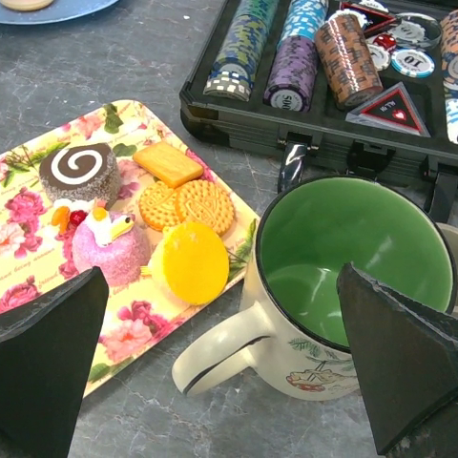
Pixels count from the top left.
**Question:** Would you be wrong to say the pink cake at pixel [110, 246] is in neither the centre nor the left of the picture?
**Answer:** yes

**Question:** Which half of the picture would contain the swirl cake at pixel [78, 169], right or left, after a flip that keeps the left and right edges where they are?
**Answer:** left

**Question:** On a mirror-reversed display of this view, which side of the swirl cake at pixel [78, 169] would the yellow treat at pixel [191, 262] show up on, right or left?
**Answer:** left

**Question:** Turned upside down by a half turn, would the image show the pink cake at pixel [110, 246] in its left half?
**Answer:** no

